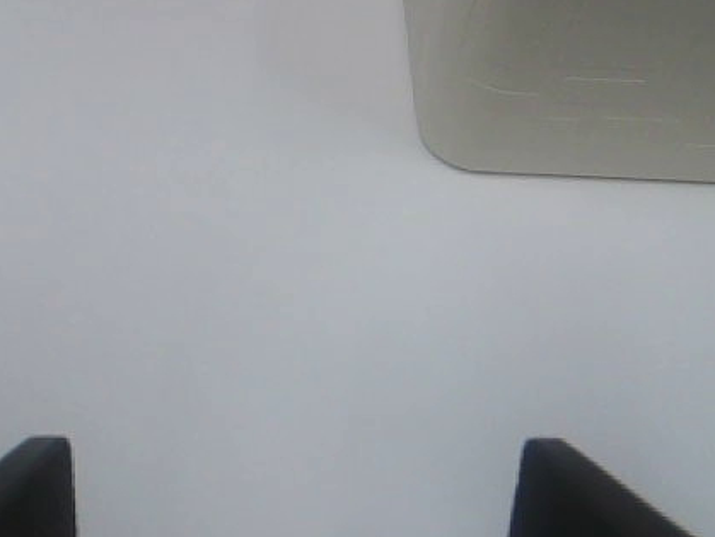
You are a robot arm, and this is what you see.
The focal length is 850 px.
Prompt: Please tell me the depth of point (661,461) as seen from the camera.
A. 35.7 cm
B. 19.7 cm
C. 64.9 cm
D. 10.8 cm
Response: A

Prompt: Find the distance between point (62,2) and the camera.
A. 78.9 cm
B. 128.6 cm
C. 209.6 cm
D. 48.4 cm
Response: D

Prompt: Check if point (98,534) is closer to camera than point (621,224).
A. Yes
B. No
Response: A

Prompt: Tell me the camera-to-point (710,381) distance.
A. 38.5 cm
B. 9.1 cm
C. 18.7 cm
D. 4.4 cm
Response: A

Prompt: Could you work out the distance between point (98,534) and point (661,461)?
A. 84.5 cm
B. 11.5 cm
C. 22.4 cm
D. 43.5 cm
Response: C

